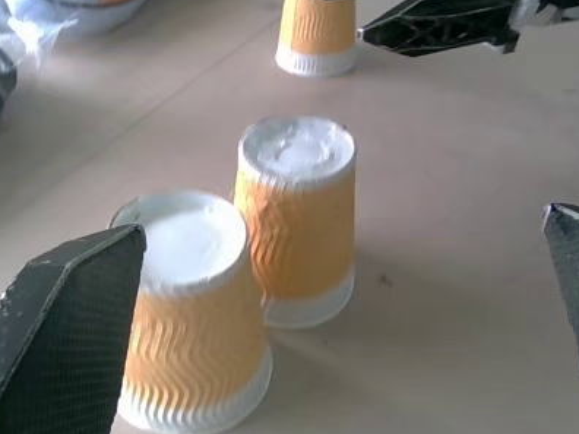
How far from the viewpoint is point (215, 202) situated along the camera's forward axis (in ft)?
0.761

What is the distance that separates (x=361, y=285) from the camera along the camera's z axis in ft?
1.016

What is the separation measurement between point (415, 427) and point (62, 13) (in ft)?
1.406

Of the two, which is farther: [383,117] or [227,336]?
[383,117]

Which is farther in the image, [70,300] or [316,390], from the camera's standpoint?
[316,390]

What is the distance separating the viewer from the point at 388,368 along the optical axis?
0.886ft

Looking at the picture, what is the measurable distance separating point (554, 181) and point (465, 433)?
20.8cm

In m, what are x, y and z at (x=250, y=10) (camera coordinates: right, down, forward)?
(-0.039, -0.209, 0.579)

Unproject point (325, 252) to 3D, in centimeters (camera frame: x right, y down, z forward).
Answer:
(1.7, 1.6, 26.8)

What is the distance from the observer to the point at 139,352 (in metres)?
0.219

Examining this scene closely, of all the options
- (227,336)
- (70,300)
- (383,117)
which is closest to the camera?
(70,300)

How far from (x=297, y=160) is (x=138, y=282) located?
0.163 meters

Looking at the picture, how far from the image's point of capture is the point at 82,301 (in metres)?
0.075

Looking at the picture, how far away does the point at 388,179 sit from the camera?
38.2cm

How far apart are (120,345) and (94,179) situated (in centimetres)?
30.2

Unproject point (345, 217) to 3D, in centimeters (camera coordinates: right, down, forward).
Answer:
(2.6, 0.0, 26.7)

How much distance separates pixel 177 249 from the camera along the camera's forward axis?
21.2 cm

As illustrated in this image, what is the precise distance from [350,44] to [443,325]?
0.279m

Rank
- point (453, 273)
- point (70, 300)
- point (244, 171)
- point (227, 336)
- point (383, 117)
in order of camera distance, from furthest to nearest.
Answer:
point (383, 117), point (453, 273), point (244, 171), point (227, 336), point (70, 300)

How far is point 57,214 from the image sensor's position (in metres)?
0.342

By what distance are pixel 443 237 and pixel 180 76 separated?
0.856ft

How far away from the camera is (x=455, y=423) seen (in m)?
0.250
